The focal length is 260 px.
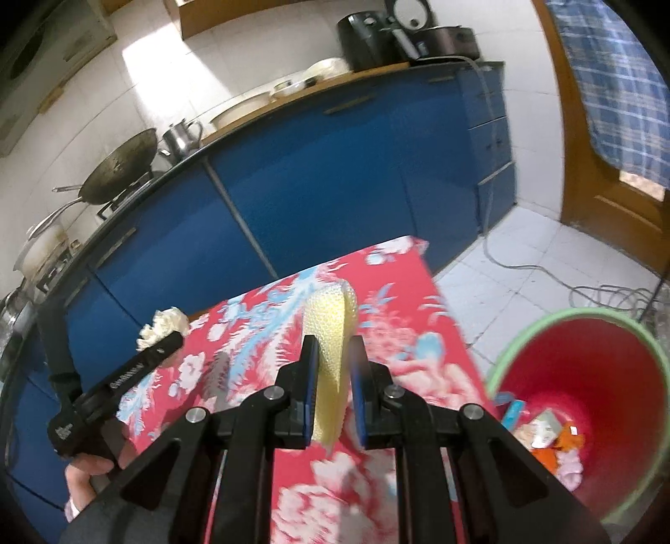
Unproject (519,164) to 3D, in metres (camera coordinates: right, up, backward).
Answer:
(0.933, 0.570, -0.948)

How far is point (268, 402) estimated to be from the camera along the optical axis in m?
0.07

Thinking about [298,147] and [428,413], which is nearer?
[428,413]

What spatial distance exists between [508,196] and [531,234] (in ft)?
0.76

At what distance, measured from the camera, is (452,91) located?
64.1cm

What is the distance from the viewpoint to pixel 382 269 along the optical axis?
328mm

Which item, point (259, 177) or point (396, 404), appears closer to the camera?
point (396, 404)

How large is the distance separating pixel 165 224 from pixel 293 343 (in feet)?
1.37

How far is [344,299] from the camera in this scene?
0.12 m

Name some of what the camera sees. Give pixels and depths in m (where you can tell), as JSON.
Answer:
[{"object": "red bin", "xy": [586, 376]}, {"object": "yellow sponge", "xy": [330, 334], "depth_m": 0.113}]

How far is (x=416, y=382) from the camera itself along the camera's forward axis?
0.667 feet

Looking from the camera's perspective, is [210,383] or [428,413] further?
[210,383]

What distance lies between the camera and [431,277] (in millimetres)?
288

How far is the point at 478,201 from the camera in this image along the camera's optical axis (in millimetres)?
935

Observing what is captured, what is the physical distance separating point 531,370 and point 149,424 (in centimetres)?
53.9

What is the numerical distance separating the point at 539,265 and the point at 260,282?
41.85 inches

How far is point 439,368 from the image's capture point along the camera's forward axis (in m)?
0.20

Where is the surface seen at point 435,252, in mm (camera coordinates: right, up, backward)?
(393, 95, -933)
